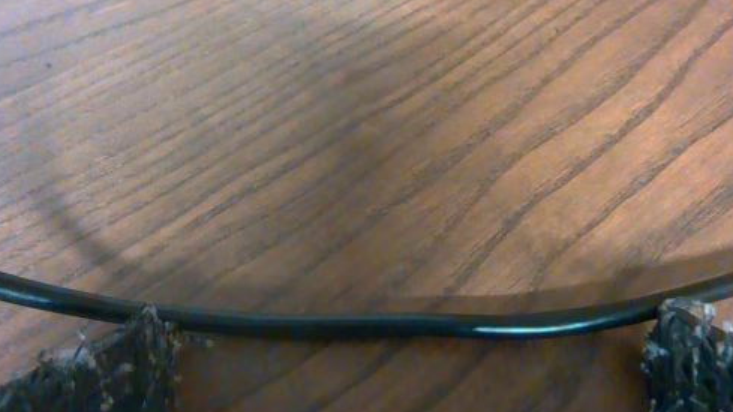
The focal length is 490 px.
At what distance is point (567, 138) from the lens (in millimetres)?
121

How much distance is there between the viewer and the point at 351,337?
0.100m

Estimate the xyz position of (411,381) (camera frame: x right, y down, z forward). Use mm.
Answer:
(9, 34, 96)

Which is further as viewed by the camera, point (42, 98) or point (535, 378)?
point (42, 98)

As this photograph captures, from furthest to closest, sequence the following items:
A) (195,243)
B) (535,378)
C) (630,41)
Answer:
(630,41)
(195,243)
(535,378)

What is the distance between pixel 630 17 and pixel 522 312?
101 millimetres

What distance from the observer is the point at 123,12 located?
15.4 cm

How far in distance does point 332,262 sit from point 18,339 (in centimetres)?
6.7

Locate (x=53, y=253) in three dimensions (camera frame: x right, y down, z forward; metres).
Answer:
(-0.071, 0.011, 0.116)

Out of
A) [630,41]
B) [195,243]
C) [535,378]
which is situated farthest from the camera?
[630,41]

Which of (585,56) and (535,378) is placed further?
(585,56)

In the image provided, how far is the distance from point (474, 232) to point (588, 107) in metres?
0.049

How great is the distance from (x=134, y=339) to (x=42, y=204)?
0.177 ft

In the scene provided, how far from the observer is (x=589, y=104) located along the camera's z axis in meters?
0.125

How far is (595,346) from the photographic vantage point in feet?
0.315

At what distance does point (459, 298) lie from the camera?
10.3 centimetres

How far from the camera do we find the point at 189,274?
111 millimetres

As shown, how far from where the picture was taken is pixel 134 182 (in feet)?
0.405

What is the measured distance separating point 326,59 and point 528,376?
9.8cm

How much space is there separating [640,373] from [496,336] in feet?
0.093

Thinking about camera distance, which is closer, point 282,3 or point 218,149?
point 218,149

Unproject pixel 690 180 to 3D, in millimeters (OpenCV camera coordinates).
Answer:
(78, -6, 112)

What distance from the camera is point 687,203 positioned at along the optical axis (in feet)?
0.359
